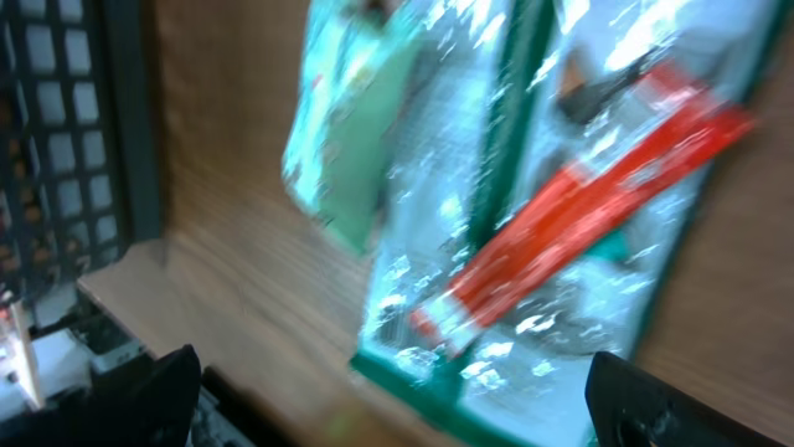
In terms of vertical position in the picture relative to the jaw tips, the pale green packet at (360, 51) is further up.
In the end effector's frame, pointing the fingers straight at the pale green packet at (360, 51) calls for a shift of 14 mm left and 67 mm up.
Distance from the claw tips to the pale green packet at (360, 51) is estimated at 124 mm.
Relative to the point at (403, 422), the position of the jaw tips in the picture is higher.
